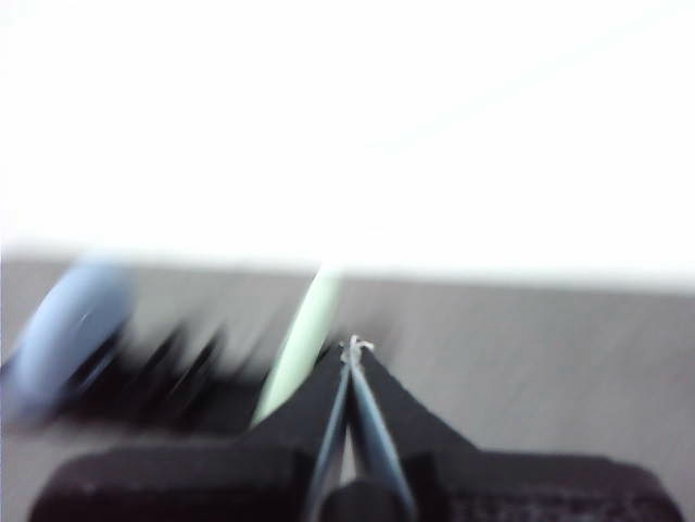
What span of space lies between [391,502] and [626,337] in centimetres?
70.7

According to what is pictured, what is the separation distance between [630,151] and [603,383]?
322mm

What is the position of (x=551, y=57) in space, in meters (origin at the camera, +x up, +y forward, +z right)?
(0.265, 0.645, 0.255)

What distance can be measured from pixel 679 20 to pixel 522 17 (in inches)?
7.27

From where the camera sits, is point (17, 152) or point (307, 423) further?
point (17, 152)

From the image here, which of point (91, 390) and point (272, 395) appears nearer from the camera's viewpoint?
point (272, 395)

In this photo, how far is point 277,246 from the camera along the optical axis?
888mm

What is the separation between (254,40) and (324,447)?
74.7 centimetres

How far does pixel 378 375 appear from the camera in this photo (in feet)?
0.335

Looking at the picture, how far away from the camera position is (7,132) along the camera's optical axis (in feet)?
2.916

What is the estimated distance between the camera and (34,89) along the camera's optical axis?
837mm

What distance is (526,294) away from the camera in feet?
2.522

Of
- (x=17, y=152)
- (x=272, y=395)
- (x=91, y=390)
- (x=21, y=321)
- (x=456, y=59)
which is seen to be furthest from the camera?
(x=17, y=152)

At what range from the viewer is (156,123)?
0.820 m

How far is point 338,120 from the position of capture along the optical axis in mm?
751

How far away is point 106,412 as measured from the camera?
60.5 cm

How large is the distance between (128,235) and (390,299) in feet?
1.742

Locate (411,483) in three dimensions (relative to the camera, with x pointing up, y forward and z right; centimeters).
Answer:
(-2.5, 5.6, 0.6)

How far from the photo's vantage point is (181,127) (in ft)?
2.671

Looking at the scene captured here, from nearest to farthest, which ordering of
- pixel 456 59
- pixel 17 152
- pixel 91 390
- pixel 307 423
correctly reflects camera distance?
pixel 307 423 < pixel 91 390 < pixel 456 59 < pixel 17 152

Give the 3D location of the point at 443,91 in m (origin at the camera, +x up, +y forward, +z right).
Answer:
(0.238, 0.698, 0.124)

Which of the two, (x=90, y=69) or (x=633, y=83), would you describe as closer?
(x=633, y=83)

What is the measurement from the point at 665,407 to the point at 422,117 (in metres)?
0.482
